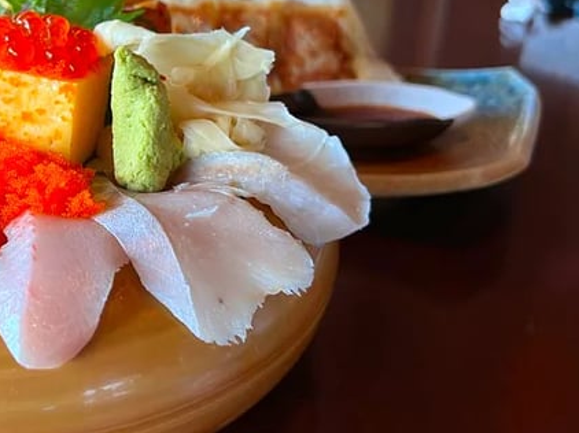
Looking through the camera, the white fish sashimi slice seen at (207, 255) is about 0.32 meters away.
From where the picture was taken, the sashimi platter is about 0.32 meters away.
The camera sees the green rimmed plate at a depth of 0.49 meters.
Between the spot at (468, 222) and the spot at (198, 387), the lens is nearest to the spot at (198, 387).
The camera depth at the spot at (131, 88) is 0.34 meters.
In camera coordinates, the spot at (76, 389) has a depth of 0.31 meters.
Straight-line distance, the sashimi platter seen at (47, 228) to the white fish sashimi slice seen at (207, 255): 0.04 meters.
